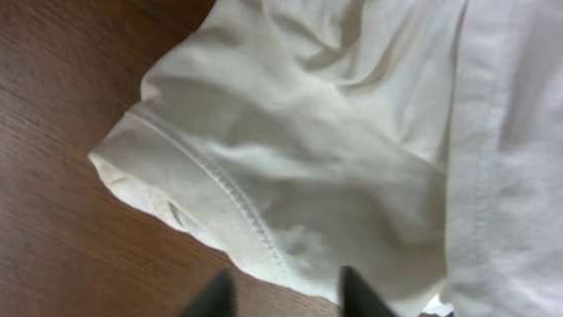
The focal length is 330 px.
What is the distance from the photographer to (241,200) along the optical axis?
0.130 m

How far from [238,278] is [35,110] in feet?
0.370

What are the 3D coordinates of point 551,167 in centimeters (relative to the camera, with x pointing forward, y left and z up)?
(14.0, -11.8, -0.4)

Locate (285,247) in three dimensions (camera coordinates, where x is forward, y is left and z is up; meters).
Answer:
(0.137, -0.002, -0.037)

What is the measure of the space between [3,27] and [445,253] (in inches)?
7.79

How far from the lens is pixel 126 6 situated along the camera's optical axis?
0.397 feet

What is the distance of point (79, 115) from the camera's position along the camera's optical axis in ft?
0.435

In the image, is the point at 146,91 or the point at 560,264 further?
the point at 560,264

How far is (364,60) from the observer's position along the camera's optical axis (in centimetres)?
12.0

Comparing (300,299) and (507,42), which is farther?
(300,299)

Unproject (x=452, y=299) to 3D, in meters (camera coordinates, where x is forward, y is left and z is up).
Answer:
(0.149, -0.080, -0.066)

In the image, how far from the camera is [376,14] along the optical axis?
11.5 centimetres

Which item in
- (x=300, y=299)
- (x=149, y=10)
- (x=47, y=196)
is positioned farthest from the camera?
(x=300, y=299)

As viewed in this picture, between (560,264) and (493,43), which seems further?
(560,264)

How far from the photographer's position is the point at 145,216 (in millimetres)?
149

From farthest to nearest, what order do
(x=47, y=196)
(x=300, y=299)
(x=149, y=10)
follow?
1. (x=300, y=299)
2. (x=47, y=196)
3. (x=149, y=10)

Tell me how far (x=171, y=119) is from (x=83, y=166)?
0.050 metres

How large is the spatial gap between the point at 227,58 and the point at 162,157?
0.043 metres

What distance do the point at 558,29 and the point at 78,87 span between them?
0.604 feet

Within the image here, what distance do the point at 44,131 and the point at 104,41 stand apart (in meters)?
0.045

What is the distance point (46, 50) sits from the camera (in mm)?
124

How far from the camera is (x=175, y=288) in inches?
6.42

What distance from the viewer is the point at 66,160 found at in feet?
0.454
